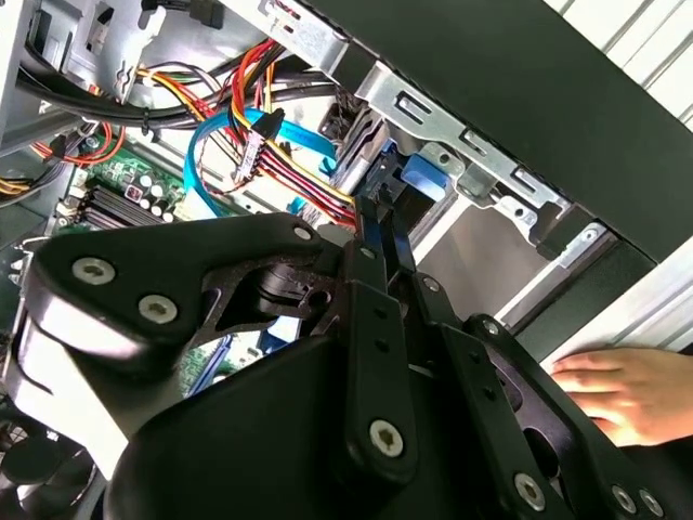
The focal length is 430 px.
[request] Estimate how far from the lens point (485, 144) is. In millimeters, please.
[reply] about 138 mm
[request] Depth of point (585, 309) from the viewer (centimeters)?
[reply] about 16.2 cm
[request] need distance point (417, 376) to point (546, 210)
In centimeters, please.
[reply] about 9.7 cm
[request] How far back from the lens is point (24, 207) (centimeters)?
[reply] about 33.5 cm
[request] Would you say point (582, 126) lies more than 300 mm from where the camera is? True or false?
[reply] false
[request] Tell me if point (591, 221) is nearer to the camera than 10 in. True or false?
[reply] true
